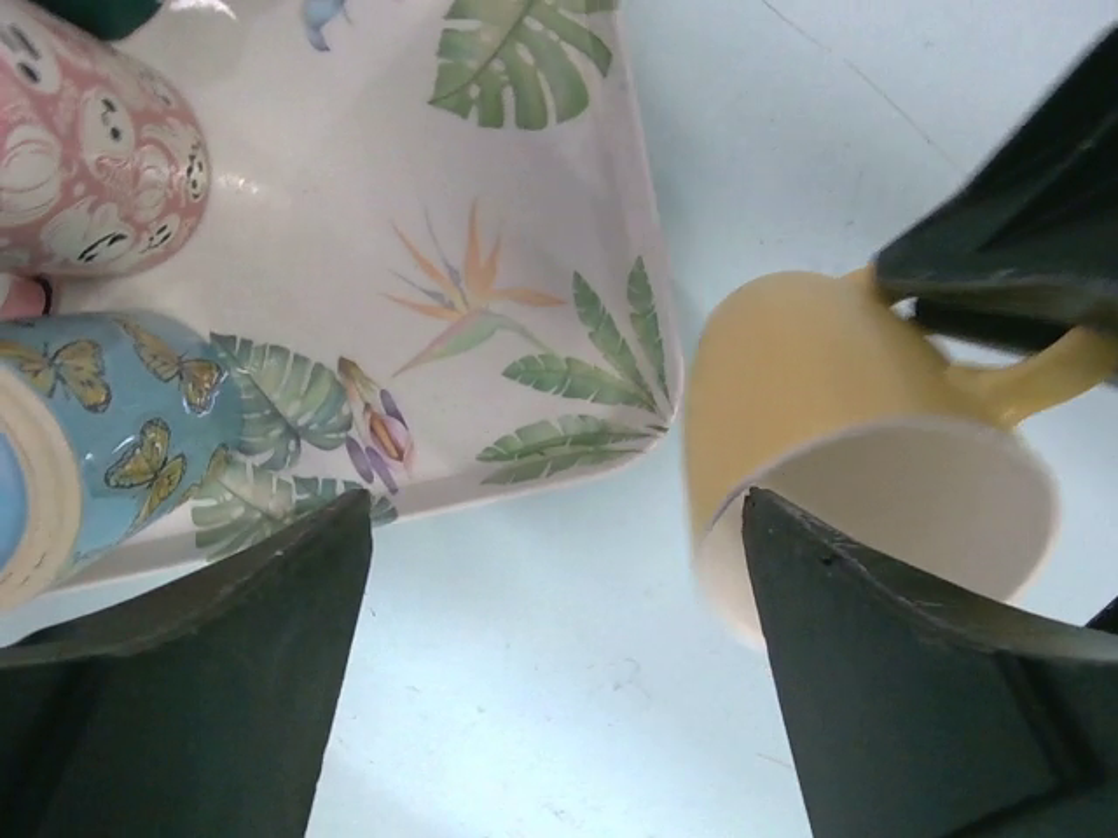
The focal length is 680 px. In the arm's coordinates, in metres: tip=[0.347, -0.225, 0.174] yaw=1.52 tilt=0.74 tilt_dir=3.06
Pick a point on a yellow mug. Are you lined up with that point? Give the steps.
Yellow mug: at (825, 402)
Spot straight below the gripper: (550, 415)
Error right in the picture ≈ 0.060 m
Error up in the picture ≈ 0.022 m
Picture right, in the arm's axes = (cos(yaw), sin(yaw)) = (cos(1.52), sin(1.52)) = (0.051, 0.999)
Picture up, in the arm's axes = (-sin(yaw), cos(yaw)) = (-0.999, 0.051)
Move = error right × picture right + error up × picture up = 0.060 × (0.051, 0.999) + 0.022 × (-0.999, 0.051) = (-0.019, 0.061) m
Target = tip + move = (0.347, -0.225) + (-0.019, 0.061) = (0.328, -0.164) m
Length of the move = √((-0.019)² + 0.061²) = 0.064 m
Lined up (within 0.02 m)? 0.064 ≥ 0.02, so no
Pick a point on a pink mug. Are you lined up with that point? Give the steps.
Pink mug: at (102, 149)
Spot straight below the gripper: (550, 415)
Error right in the picture ≈ -0.139 m
Error up in the picture ≈ 0.094 m
Picture right, in the arm's axes = (cos(yaw), sin(yaw)) = (cos(1.52), sin(1.52)) = (0.051, 0.999)
Picture up, in the arm's axes = (-sin(yaw), cos(yaw)) = (-0.999, 0.051)
Move = error right × picture right + error up × picture up = -0.139 × (0.051, 0.999) + 0.094 × (-0.999, 0.051) = (-0.101, -0.134) m
Target = tip + move = (0.347, -0.225) + (-0.101, -0.134) = (0.246, -0.359) m
Length of the move = √((-0.101)² + (-0.134)²) = 0.168 m
Lined up (within 0.02 m)? 0.168 ≥ 0.02, so no
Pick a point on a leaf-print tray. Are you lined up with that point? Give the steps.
Leaf-print tray: at (425, 261)
Spot straight below the gripper: (550, 415)
Error right in the picture ≈ -0.053 m
Error up in the picture ≈ 0.067 m
Picture right, in the arm's axes = (cos(yaw), sin(yaw)) = (cos(1.52), sin(1.52)) = (0.051, 0.999)
Picture up, in the arm's axes = (-sin(yaw), cos(yaw)) = (-0.999, 0.051)
Move = error right × picture right + error up × picture up = -0.053 × (0.051, 0.999) + 0.067 × (-0.999, 0.051) = (-0.070, -0.050) m
Target = tip + move = (0.347, -0.225) + (-0.070, -0.050) = (0.277, -0.275) m
Length of the move = √((-0.070)² + (-0.050)²) = 0.086 m
Lined up (within 0.02 m)? 0.086 ≥ 0.02, so no
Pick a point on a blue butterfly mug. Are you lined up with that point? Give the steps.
Blue butterfly mug: at (117, 402)
Spot straight below the gripper: (550, 415)
Error right in the picture ≈ -0.137 m
Error up in the picture ≈ 0.016 m
Picture right, in the arm's axes = (cos(yaw), sin(yaw)) = (cos(1.52), sin(1.52)) = (0.051, 0.999)
Picture up, in the arm's axes = (-sin(yaw), cos(yaw)) = (-0.999, 0.051)
Move = error right × picture right + error up × picture up = -0.137 × (0.051, 0.999) + 0.016 × (-0.999, 0.051) = (-0.023, -0.136) m
Target = tip + move = (0.347, -0.225) + (-0.023, -0.136) = (0.324, -0.361) m
Length of the move = √((-0.023)² + (-0.136)²) = 0.138 m
Lined up (within 0.02 m)? 0.138 ≥ 0.02, so no
